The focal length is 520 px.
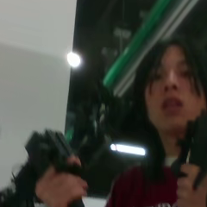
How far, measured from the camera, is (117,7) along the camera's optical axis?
4.82 m

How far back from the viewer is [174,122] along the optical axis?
115.4 cm

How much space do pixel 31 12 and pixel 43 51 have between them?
0.16 meters

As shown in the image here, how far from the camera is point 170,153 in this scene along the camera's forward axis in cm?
117.8

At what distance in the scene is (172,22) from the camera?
3983 millimetres

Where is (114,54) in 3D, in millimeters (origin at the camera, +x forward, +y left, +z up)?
(5402, -111, 494)

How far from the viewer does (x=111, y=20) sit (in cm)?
498.5

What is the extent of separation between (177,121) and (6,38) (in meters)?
1.03

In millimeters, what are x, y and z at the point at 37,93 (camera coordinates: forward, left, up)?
(1957, 240, 35)

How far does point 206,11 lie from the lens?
4.82 metres

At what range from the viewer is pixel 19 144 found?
1.88 m

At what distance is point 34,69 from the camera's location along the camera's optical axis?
198.6 centimetres

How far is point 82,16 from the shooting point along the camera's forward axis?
5002 mm

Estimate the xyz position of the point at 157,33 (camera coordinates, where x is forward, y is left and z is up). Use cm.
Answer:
(420.0, -42.8, 55.6)
